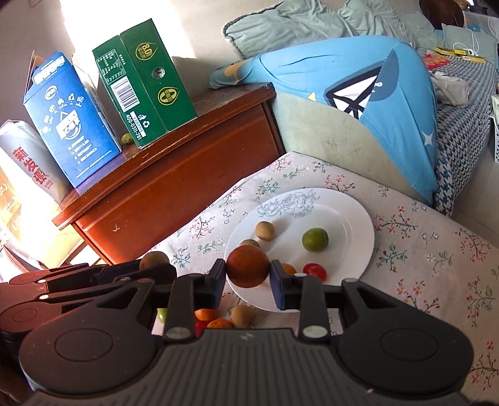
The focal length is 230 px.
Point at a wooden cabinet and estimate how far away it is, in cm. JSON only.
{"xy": [175, 175], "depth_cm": 40.8}
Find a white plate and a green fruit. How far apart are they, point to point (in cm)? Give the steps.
White plate: pixel (352, 225), depth ≈ 27.9 cm
Green fruit: pixel (315, 239), depth ≈ 26.6 cm
Difference in the image plane ≈ 5.8 cm
Depth difference = 27.9 − 26.6 = 1.3 cm
Total distance = √(difference in the image plane² + depth difference²) = √(5.8² + 1.3²) = 5.9 cm
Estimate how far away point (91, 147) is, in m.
0.387
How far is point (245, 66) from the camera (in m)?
0.448
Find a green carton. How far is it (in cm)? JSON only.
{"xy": [146, 84], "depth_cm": 30.1}
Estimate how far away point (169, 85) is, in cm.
31.7
